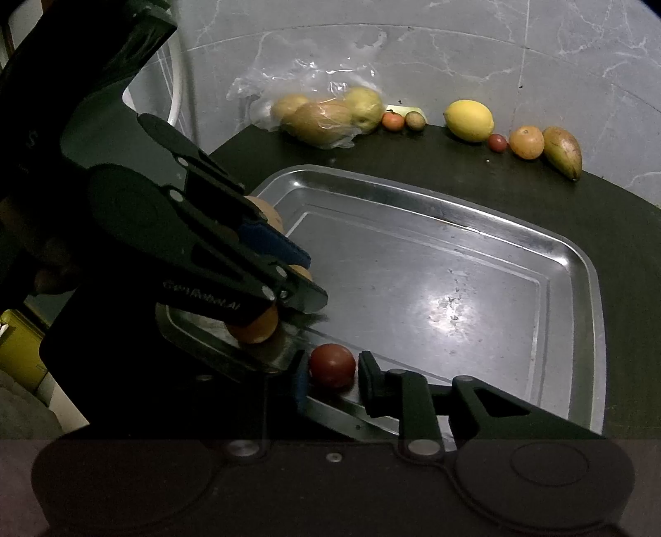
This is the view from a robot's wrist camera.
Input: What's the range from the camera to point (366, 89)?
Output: Around 33.9cm
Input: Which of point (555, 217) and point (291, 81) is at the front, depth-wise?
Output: Point (555, 217)
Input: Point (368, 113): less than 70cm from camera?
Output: Yes
